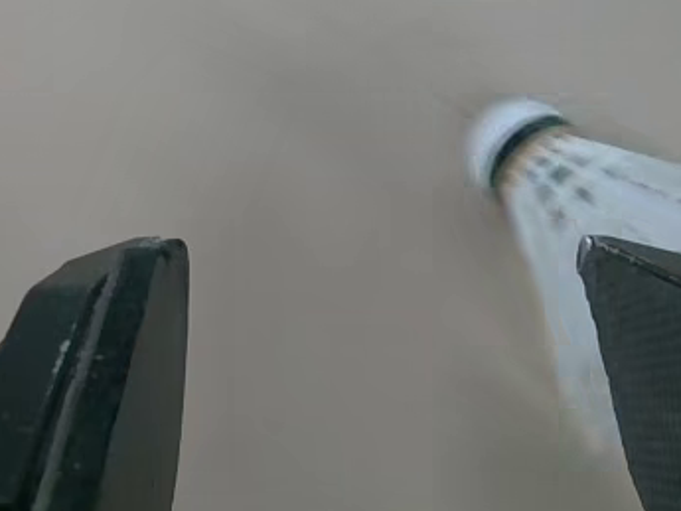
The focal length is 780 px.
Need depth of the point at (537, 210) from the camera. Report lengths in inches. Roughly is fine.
7 inches
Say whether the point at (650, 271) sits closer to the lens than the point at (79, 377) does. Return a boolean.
false
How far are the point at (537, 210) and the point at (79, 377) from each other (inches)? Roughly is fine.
5 inches
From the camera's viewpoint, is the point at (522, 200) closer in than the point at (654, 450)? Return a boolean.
false
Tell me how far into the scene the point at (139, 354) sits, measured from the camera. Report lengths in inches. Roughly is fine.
3 inches
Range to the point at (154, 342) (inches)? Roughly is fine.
3 inches
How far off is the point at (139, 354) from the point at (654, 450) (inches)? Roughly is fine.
2 inches
